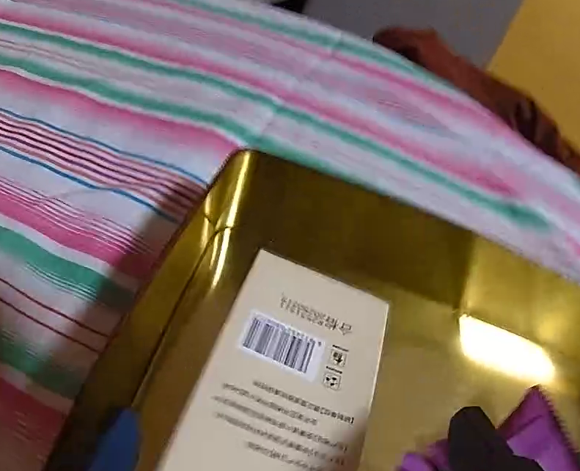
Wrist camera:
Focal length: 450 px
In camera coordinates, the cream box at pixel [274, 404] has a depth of 0.117m.
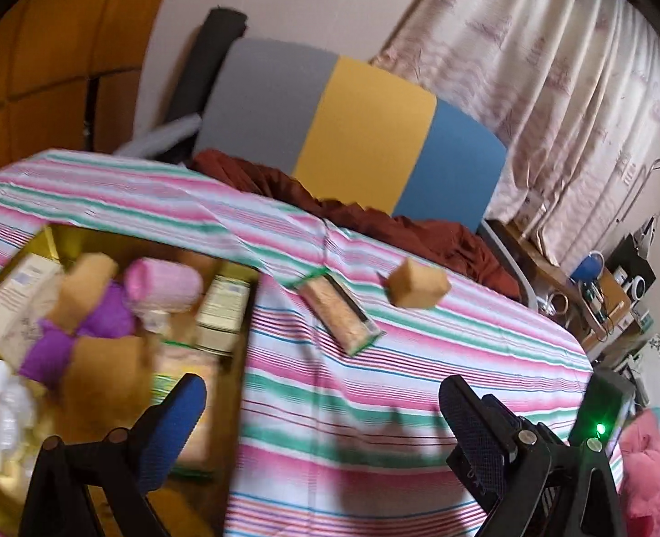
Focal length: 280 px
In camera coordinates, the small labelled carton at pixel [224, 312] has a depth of 0.209m.
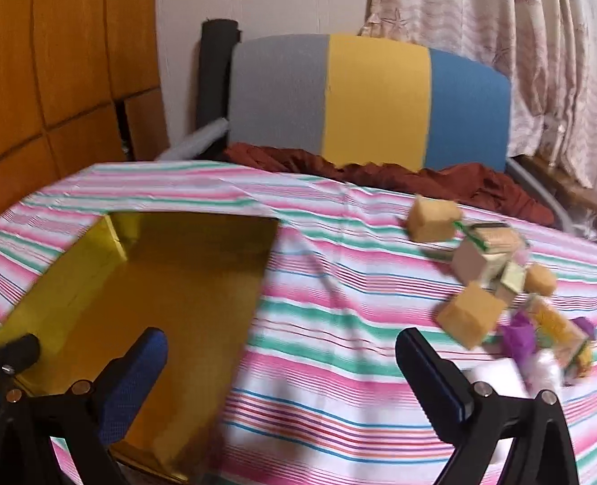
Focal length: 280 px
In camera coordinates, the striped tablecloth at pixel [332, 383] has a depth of 0.206m.
